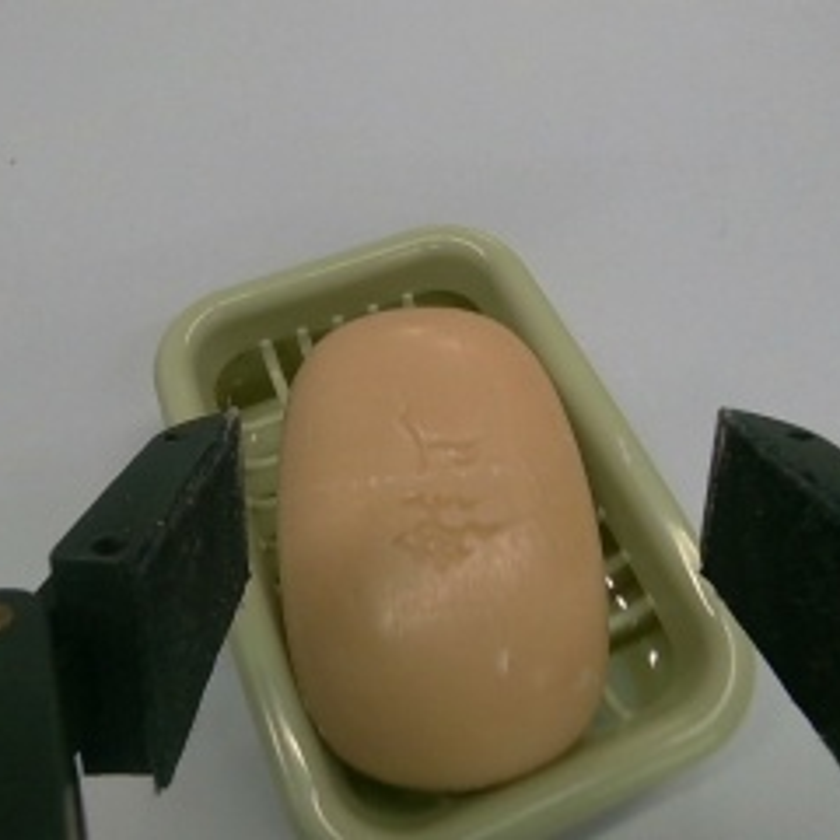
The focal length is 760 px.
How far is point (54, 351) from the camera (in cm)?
19.7
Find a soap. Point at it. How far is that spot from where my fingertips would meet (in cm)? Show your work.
Where the fingertips would meet: pixel (460, 470), depth ≈ 11.4 cm
Soap: pixel (442, 540), depth ≈ 11.7 cm
Ahead = object depth - fingertip depth = 11.7 - 11.4 = 0.3 cm
Right of the fingertips ≈ -0.2 cm
Down from the fingertips ≈ 1.1 cm
Distance = √(ahead² + right² + down²) = √(0.3² + (-0.2)² + 1.1²) = 1.2 cm
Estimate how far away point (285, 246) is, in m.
0.213
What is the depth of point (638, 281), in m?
0.206
